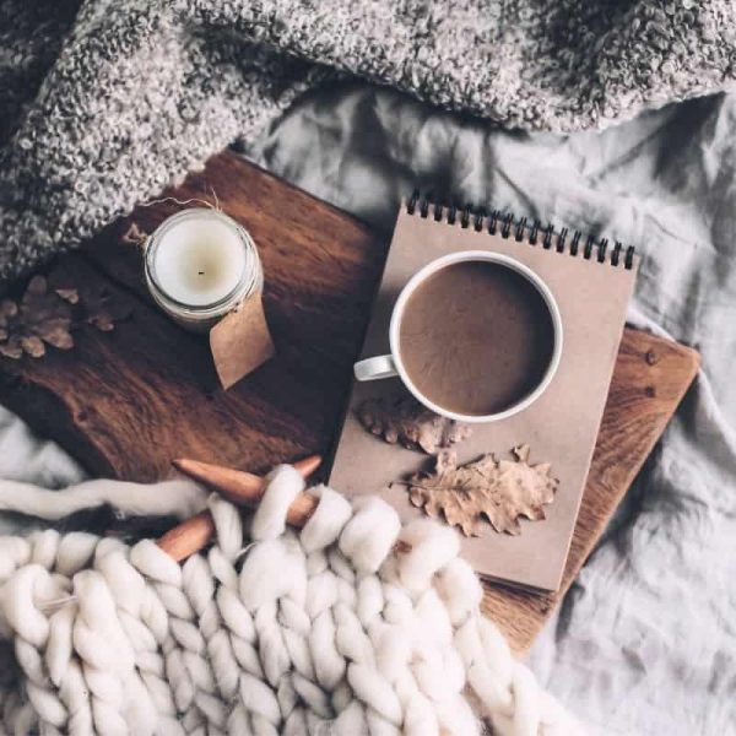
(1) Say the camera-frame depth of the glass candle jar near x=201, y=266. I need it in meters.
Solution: 0.812
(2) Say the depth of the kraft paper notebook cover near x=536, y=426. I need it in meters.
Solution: 0.841
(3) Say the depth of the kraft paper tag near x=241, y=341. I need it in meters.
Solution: 0.824
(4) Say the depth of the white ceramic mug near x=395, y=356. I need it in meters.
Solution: 0.803
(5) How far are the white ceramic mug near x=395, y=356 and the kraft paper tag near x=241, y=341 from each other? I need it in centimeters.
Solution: 8.9
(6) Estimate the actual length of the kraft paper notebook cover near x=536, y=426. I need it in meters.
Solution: 0.204
